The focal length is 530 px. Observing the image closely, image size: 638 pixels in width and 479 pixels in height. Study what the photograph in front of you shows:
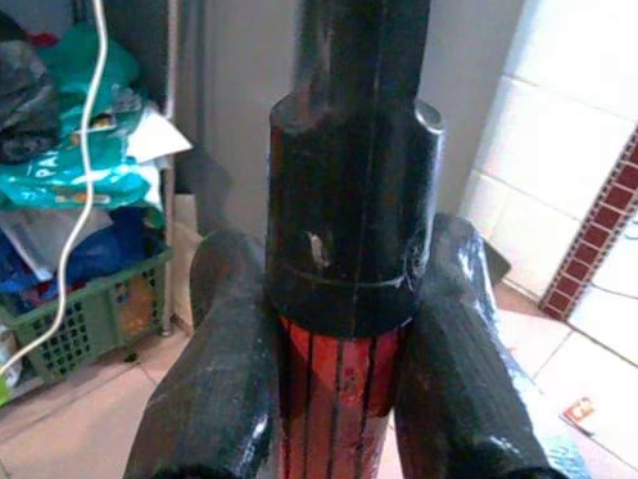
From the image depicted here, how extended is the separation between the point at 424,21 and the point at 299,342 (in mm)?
45

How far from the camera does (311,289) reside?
7.1cm

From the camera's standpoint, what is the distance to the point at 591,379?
1177 mm

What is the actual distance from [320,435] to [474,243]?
4.2 cm

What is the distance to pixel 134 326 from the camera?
100.2 cm

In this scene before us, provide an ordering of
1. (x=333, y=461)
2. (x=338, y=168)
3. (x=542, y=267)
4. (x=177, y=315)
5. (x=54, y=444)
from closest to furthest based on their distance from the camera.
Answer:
(x=338, y=168) < (x=333, y=461) < (x=54, y=444) < (x=177, y=315) < (x=542, y=267)

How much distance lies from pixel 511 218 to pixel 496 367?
134.1 centimetres

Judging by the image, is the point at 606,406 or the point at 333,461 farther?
the point at 606,406

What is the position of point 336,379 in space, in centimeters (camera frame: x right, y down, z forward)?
(0.3, 2.1, 7.8)

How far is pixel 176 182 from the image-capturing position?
3.503 ft

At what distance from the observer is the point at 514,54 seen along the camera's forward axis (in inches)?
46.68

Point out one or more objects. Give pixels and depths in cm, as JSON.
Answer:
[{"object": "red shaft", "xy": [338, 464], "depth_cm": 9.0}]

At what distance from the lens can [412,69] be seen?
6.2 centimetres

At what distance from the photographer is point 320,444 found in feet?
0.287

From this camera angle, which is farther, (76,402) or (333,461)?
(76,402)

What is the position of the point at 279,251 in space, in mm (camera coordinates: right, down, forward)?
(-6, 2, 72)

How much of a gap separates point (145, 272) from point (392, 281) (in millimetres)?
937

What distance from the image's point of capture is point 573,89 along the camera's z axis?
1124mm
